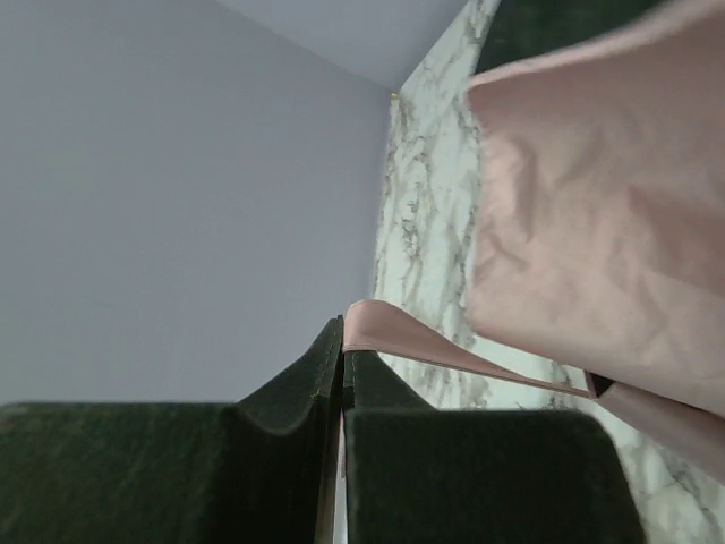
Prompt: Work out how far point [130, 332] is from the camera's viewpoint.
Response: 497 mm

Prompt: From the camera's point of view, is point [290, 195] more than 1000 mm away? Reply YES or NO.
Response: NO

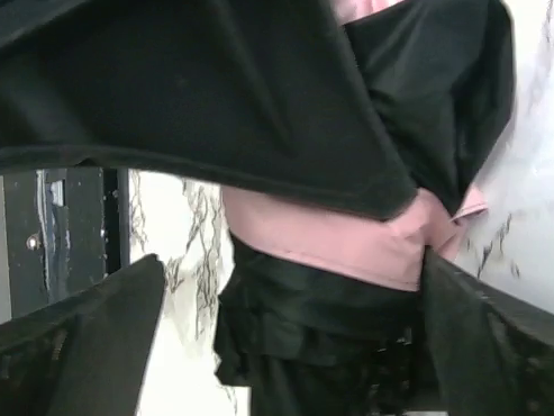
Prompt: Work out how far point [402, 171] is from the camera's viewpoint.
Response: 120 mm

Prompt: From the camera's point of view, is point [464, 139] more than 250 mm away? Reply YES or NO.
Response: NO

